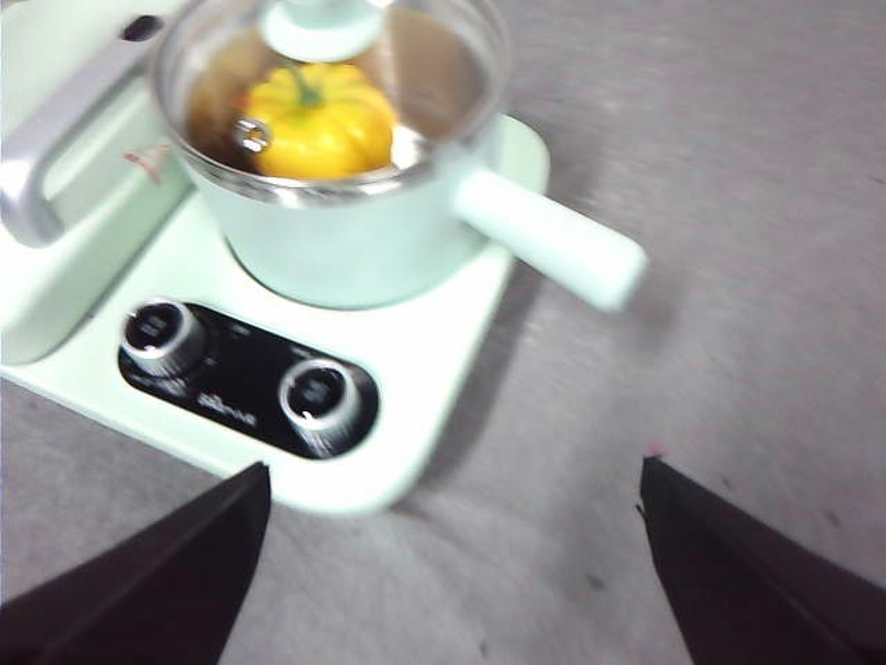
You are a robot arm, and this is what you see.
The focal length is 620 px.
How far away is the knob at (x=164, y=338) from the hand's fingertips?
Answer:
0.213 m.
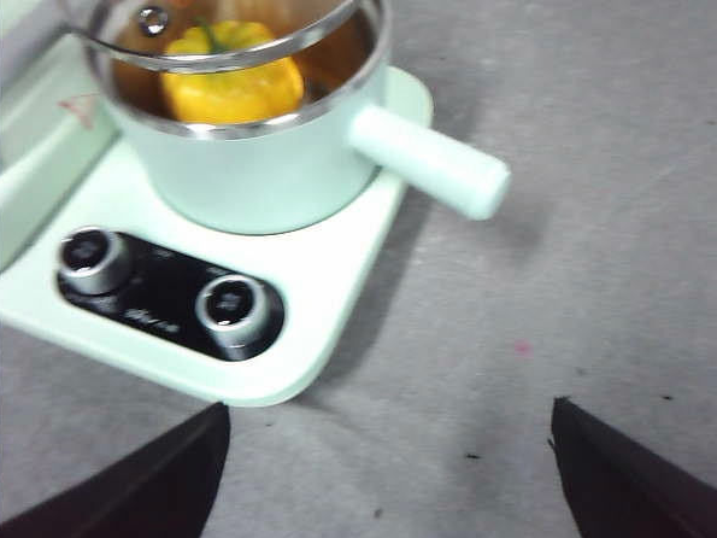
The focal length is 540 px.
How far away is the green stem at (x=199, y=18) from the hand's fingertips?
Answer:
0.307 m.
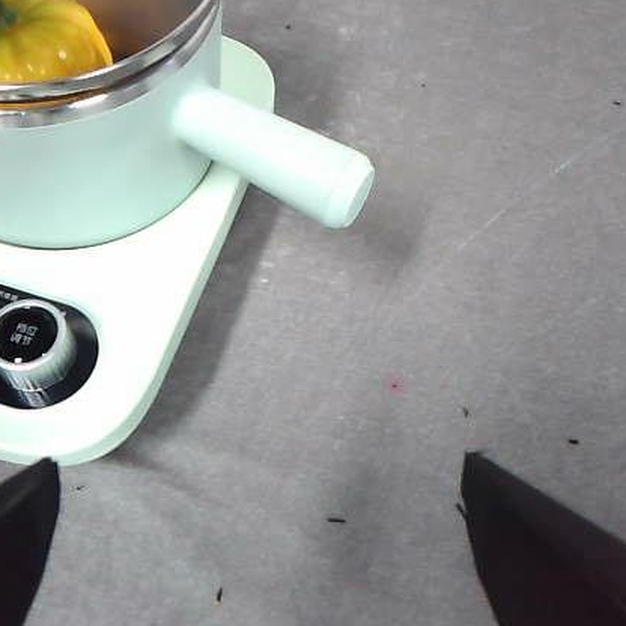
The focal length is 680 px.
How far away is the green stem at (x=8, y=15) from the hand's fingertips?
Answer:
0.279 m.
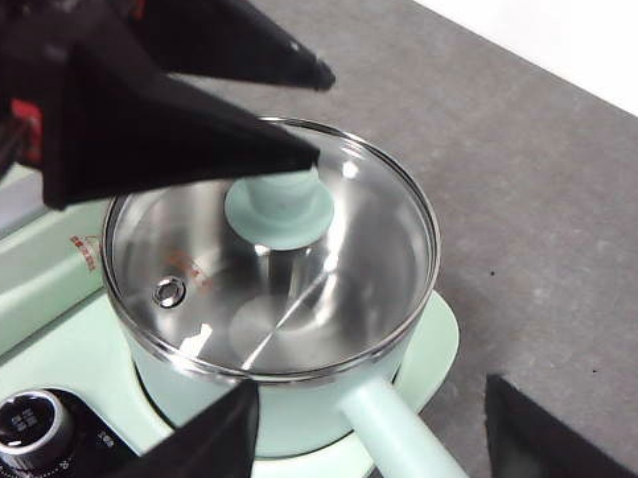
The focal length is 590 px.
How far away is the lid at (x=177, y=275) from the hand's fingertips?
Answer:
0.204 m.
